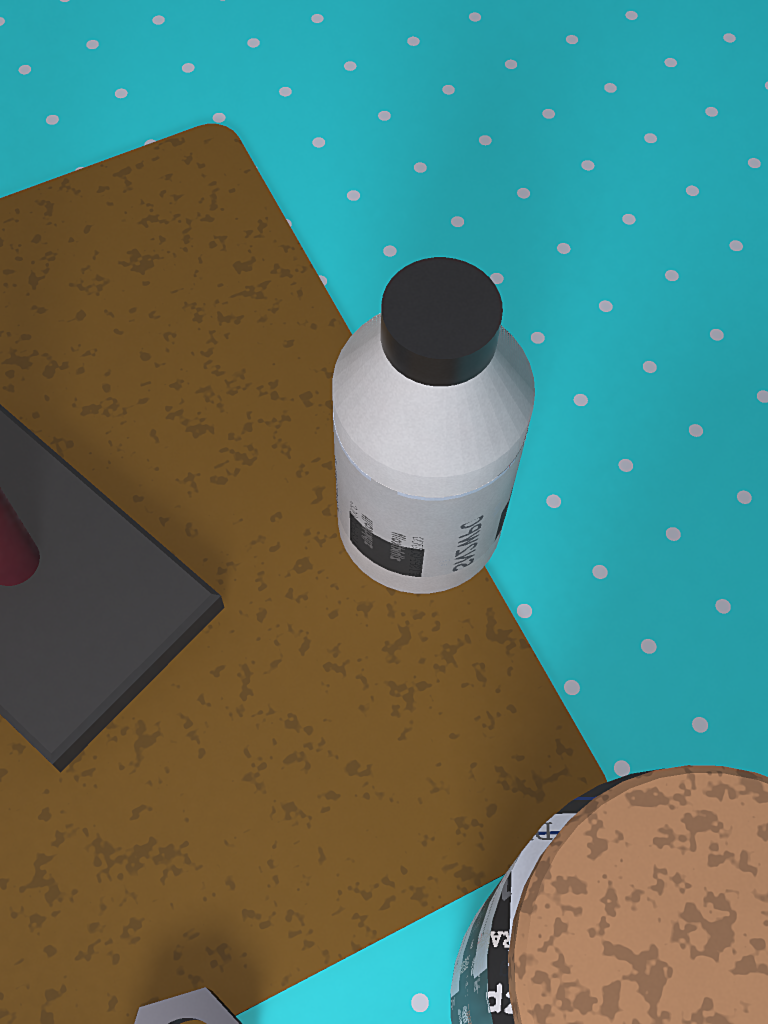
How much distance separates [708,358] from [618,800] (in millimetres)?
245

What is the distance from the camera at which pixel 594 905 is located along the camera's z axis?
233 mm

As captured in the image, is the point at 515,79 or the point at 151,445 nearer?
the point at 151,445

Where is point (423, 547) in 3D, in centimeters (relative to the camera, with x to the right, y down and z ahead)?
(1.2, 1.1, 36.7)

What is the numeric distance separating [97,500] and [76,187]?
143 mm

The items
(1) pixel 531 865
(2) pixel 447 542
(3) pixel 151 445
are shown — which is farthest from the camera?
(3) pixel 151 445

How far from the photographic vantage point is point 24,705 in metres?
0.370

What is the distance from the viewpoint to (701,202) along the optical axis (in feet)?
1.560

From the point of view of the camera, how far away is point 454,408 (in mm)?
313

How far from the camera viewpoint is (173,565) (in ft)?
1.278

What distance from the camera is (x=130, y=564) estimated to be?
39.0 centimetres

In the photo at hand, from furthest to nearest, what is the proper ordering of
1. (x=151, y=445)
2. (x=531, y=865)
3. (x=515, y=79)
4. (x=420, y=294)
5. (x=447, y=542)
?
(x=515, y=79) → (x=151, y=445) → (x=447, y=542) → (x=420, y=294) → (x=531, y=865)

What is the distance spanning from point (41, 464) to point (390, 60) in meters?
0.228

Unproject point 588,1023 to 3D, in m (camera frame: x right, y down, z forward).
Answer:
(0.037, 0.094, 0.224)

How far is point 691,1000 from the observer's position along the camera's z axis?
22.6 cm

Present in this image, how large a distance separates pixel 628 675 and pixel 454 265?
0.518ft

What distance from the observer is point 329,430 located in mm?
428

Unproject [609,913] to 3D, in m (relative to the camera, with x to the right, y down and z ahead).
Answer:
(0.043, 0.076, 0.232)

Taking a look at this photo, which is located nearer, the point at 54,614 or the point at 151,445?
the point at 54,614

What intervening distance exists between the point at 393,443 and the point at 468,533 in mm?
55

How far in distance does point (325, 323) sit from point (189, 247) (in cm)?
6.1

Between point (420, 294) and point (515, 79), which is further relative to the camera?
point (515, 79)

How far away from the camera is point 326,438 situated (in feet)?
1.399
